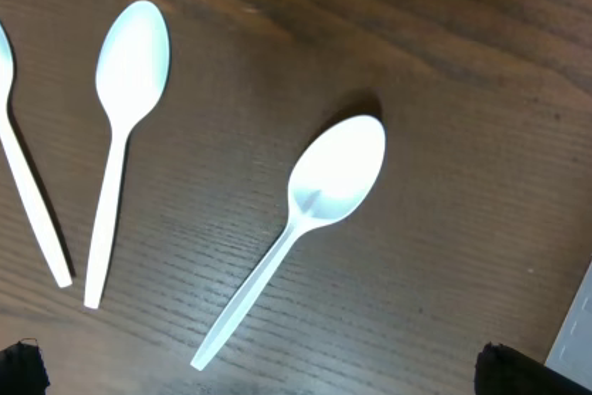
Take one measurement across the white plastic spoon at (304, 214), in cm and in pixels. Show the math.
Real span ~ 16.8 cm
Endpoints: (191, 365), (375, 120)
Span in the image = sqrt((375 - 191)**2 + (365 - 120)**2) = 306 px
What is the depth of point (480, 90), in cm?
22.4
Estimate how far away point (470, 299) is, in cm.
24.2
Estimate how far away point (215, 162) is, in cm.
24.4
